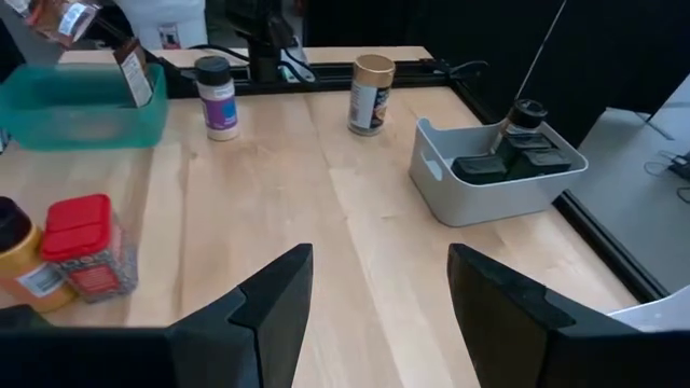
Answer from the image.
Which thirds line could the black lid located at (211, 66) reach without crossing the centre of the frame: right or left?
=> left
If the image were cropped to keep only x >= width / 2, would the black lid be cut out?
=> yes
